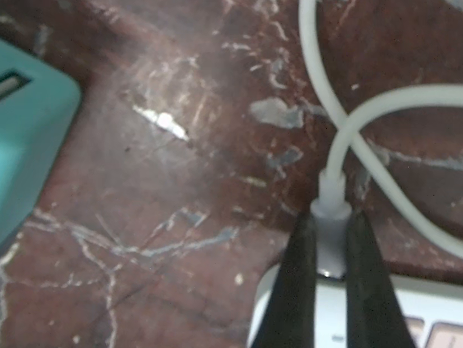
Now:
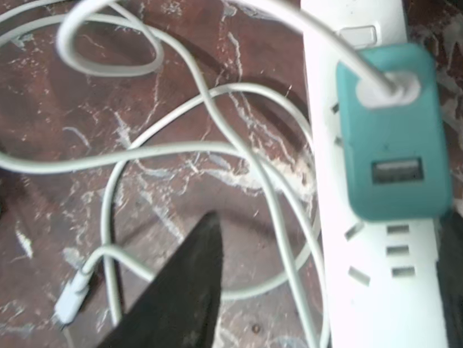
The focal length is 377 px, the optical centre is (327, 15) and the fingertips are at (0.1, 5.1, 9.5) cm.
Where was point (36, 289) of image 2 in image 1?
[218, 180]
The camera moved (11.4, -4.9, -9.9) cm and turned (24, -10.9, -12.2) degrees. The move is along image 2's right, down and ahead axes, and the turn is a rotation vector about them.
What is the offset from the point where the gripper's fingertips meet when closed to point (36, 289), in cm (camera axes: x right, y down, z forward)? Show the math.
In image 1: (218, 180)
Lens distortion: small
Corrected for the turn = (218, 180) rotated by (-24, 10.9, 12.2) degrees = (211, 377)
Shift in x = 211 − 36 = 175 px
Pixels from centre = 211 − 327 = -116 px
Depth = (focal length × move right − pixels from centre × move ahead) / shift = (377 × 11.4 − (-116) × (-9.9)) / 175 = (4297.8 − 1148.4) / 175 = 3149.4 / 175 = 18.0 cm
Right of the camera ≈ -13.9 cm
Down from the camera ≈ 12.2 cm
Offset = (right, down, depth) − fingertips = (-13.9, 12.2, 18.0) − (0.1, 5.1, 9.5) = (-14.0, 7.1, 8.5) cm
If I closed now, would that point be between the fingertips? no
